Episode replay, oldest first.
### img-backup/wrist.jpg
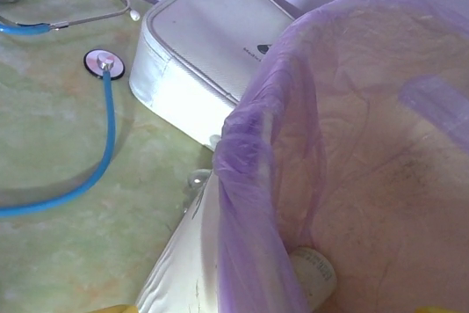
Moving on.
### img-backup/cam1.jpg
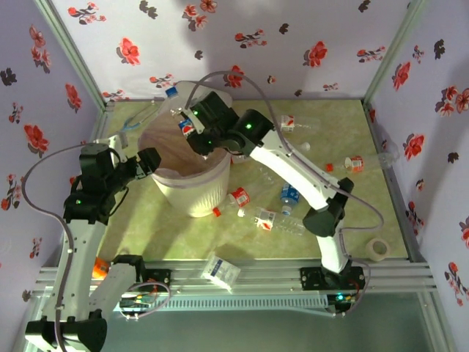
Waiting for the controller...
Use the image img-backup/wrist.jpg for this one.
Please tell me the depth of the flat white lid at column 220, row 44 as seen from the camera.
The depth is 408 mm.
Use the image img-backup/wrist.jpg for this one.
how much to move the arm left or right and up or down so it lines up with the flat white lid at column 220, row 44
69 mm to the left and 27 mm up, then it's aligned.
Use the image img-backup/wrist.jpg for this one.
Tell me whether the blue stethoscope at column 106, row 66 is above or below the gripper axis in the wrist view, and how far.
4 mm up in the wrist view.
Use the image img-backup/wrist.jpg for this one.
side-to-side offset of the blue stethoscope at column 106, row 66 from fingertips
209 mm to the left, more or less.
